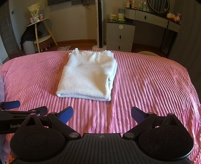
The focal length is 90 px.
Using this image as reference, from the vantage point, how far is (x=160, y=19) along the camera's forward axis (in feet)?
2.910

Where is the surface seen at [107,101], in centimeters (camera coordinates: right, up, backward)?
(1.8, -5.1, -30.1)

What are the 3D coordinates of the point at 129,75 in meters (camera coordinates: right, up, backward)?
(0.116, 0.041, -0.382)

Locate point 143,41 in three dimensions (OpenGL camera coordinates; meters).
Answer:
(0.817, 0.844, -1.556)

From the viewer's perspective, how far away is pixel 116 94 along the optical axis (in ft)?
1.029

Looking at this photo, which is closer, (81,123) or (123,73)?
(81,123)

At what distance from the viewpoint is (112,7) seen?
1154 mm

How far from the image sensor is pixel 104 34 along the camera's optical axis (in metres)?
1.442

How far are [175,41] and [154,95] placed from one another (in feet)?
4.719

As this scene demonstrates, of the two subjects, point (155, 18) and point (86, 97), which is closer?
point (86, 97)

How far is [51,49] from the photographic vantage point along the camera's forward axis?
1.738m

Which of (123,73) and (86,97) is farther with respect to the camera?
(123,73)

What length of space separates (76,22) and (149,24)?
4.523 ft

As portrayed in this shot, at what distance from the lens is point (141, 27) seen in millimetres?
1352

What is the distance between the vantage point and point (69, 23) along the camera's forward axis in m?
1.490

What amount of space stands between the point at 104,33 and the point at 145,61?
1.251 meters

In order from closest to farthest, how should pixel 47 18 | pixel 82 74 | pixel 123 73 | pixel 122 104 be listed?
pixel 122 104 → pixel 82 74 → pixel 123 73 → pixel 47 18

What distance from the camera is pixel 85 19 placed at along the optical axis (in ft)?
4.702

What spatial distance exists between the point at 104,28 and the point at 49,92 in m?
1.442

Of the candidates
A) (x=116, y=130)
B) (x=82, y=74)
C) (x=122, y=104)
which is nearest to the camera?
(x=116, y=130)

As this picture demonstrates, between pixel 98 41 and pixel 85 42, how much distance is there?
0.458m

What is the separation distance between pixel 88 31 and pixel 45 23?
0.937m

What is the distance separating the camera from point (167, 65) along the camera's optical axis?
42.2 cm
